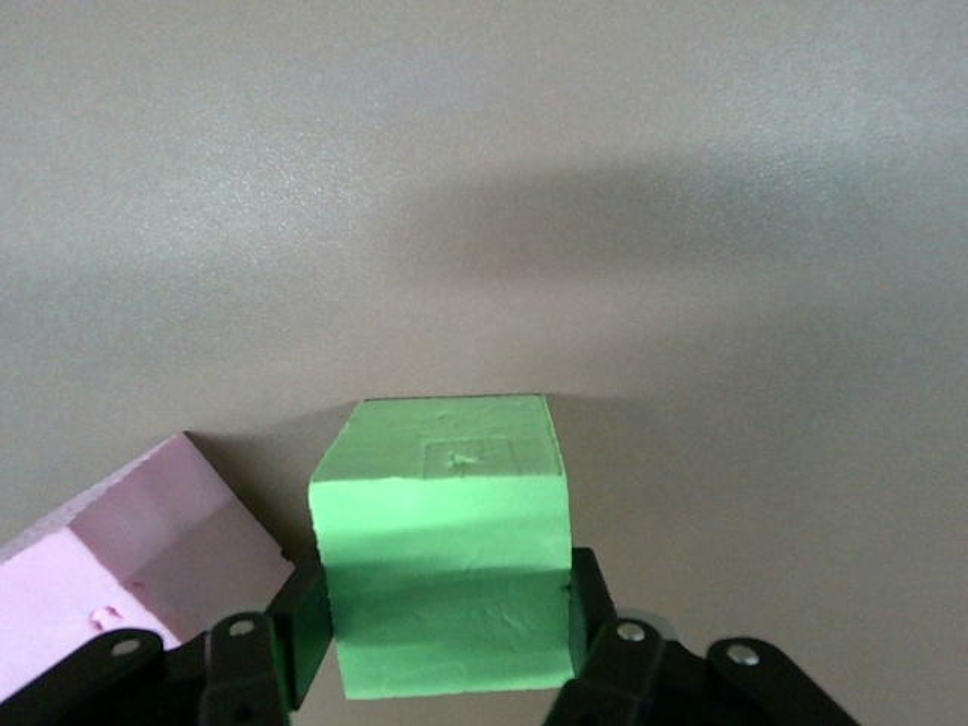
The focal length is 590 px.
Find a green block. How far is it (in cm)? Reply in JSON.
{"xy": [439, 495], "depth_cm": 13.2}
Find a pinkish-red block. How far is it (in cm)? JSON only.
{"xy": [156, 551], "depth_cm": 15.5}
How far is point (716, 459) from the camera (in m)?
0.198
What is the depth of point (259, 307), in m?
0.183
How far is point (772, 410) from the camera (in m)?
0.194
